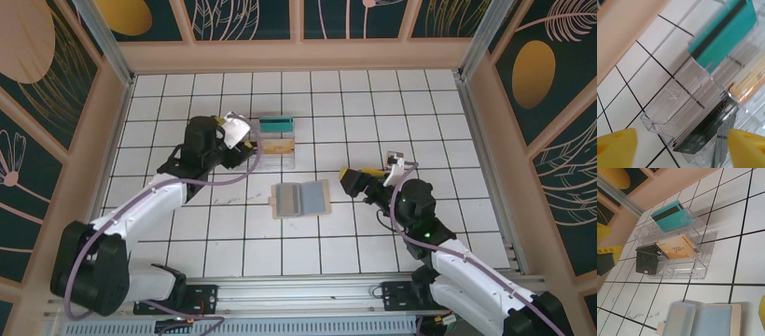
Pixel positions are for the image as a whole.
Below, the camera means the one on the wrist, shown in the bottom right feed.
[request] How far left or right of the fingertips is the tray at pixel 683,271?
1) left 0.9in
2) right 0.9in
[reply] 2
[request] How far ahead of the fingertips, along the approach axis, is the tray at pixel 683,271?
1) 19.6in
2) 9.8in
3) 4.8in
4) 2.4in
[reply] 2
